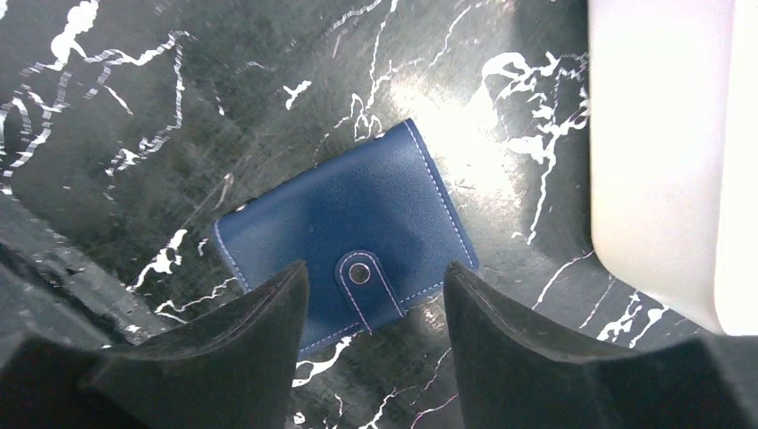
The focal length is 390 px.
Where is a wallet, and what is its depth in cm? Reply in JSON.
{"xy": [358, 218], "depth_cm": 17.5}
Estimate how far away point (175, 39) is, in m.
0.17
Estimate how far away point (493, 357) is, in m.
0.08
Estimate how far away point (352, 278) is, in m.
0.18
